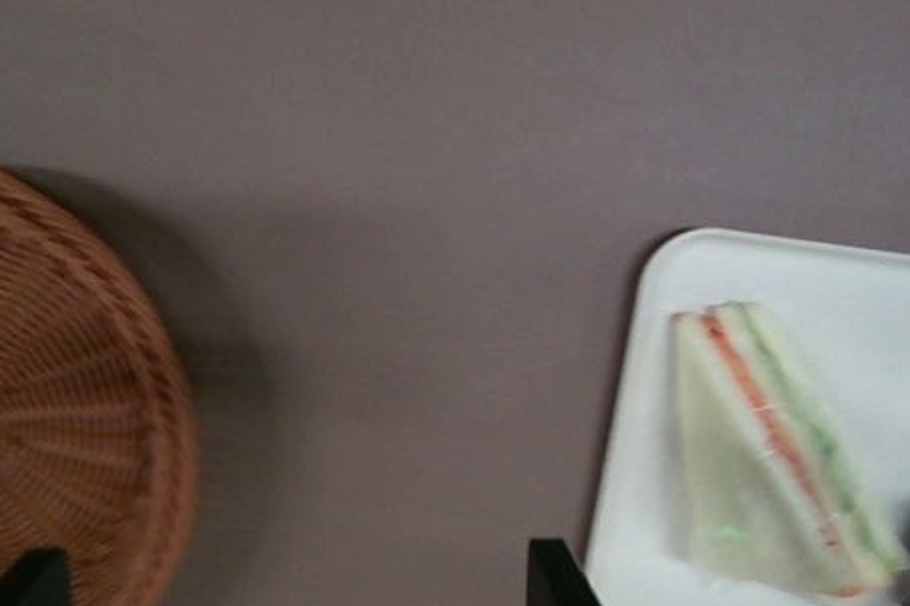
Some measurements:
> width of the sandwich at column 786, row 508?
about 0.09 m
> depth from camera for the sandwich at column 786, row 508
about 0.44 m
